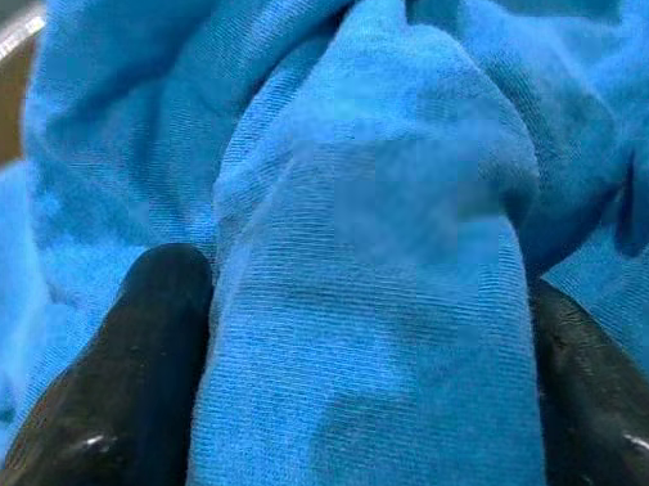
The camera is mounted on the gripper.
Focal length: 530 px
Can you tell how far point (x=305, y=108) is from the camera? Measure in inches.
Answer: About 3 inches from the camera.
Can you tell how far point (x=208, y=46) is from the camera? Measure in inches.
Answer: About 4 inches from the camera.
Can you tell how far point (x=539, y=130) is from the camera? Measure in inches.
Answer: About 4 inches from the camera.
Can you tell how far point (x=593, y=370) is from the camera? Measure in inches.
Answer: About 3 inches from the camera.
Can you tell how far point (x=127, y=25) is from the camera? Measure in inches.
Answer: About 4 inches from the camera.
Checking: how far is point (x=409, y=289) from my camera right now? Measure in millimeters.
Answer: Roughly 66 millimeters from the viewpoint.
